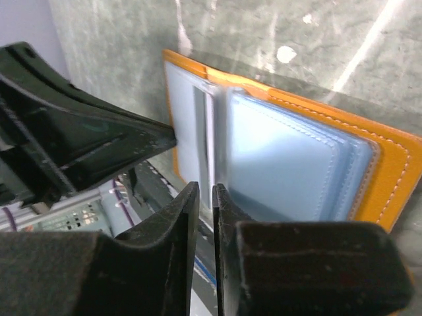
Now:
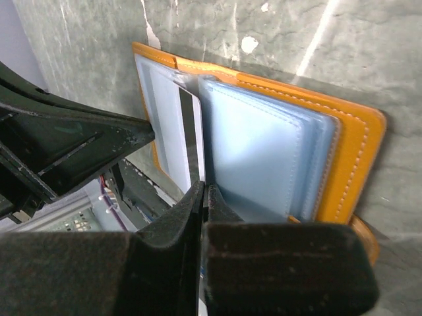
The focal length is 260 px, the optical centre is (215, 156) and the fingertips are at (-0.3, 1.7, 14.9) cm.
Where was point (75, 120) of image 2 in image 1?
[102, 119]
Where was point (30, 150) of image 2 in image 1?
[56, 144]
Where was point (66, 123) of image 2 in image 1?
[93, 121]
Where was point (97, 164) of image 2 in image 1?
[118, 164]
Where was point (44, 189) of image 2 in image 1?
[64, 183]
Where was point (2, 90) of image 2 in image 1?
[38, 84]
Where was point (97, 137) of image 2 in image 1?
[122, 138]
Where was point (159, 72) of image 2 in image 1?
[188, 81]
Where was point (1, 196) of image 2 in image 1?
[24, 186]
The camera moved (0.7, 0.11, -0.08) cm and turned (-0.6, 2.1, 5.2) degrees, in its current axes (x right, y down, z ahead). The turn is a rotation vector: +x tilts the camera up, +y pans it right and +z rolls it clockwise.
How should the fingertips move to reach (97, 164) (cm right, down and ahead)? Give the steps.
In image 1: (118, 164)
Lens distortion: too large to triangulate
Depth by eye ≈ 18.9 cm
Right of the camera = (x − centre x) × depth / focal length = (97 − 215) × 18.9 / 260 = -8.6 cm
Down from the camera = (y − centre y) × depth / focal length = (164 − 156) × 18.9 / 260 = 0.6 cm
Offset = (right, down, depth) − fingertips = (-8.6, 0.6, 18.9) − (-0.3, 1.7, 14.9) = (-8.3, -1.1, 4.0) cm
Is that point where the fingertips would close? no
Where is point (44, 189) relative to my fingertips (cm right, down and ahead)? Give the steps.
In image 1: (64, 183)
Lens distortion: small
With the camera's turn undone = (64, 183) rotated by (0.6, -2.1, -5.2) degrees = (54, 195)
Parallax in x = 54 − 44 = 10 px
Pixels from centre = 54 − 215 = -161 px
Depth = (focal length × move right − pixels from centre × move ahead) / parallax = (260 × 0.7 − (-161) × (-0.08)) / 10 = (182 − 12.88) / 10 = 169.12 / 10 = 16.9 cm
Right of the camera ≈ -11.3 cm
Down from the camera ≈ 2.2 cm
Offset = (right, down, depth) − fingertips = (-11.3, 2.2, 16.9) − (-0.3, 1.7, 14.9) = (-11.0, 0.5, 2.0) cm
Is that point where the fingertips would close? no
